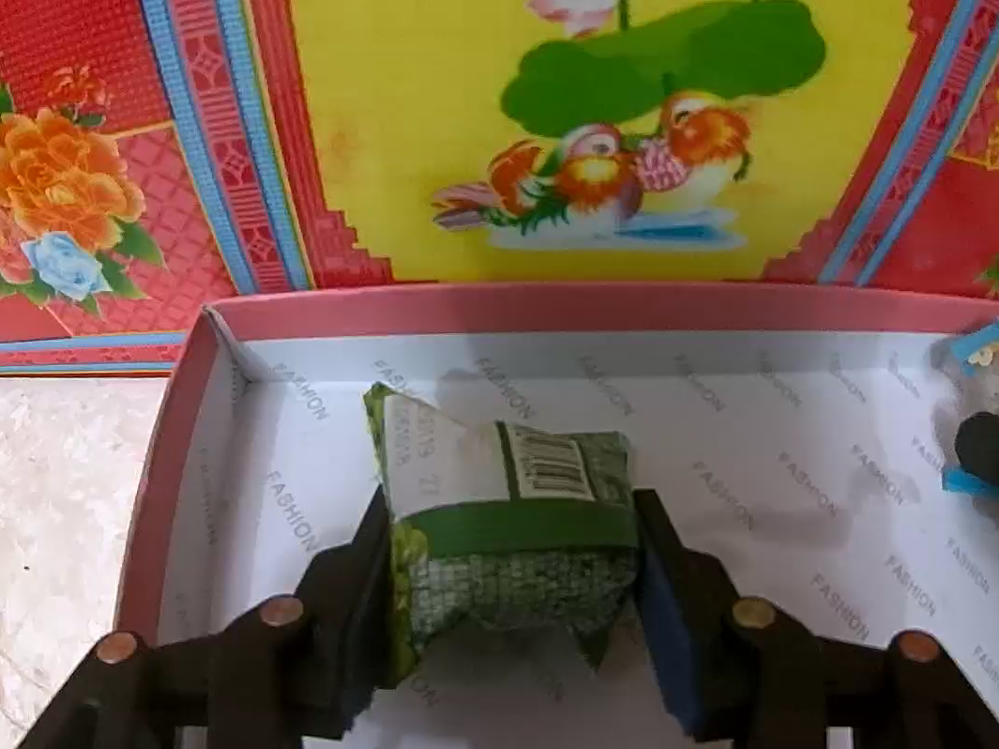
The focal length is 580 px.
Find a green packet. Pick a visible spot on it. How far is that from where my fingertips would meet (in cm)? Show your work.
Where the fingertips would meet: pixel (514, 502), depth ≈ 13.1 cm
Green packet: pixel (515, 524), depth ≈ 9.2 cm
Ahead = object depth − fingertip depth = 9.2 − 13.1 = -3.9 cm
Right of the fingertips ≈ 0.0 cm
Down from the fingertips ≈ -0.7 cm
Total distance = √(ahead² + right² + down²) = √((-3.9)² + 0.0² + (-0.7)²) = 4.0 cm
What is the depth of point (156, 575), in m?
0.09
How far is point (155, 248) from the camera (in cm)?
11.1
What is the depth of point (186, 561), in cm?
10.4
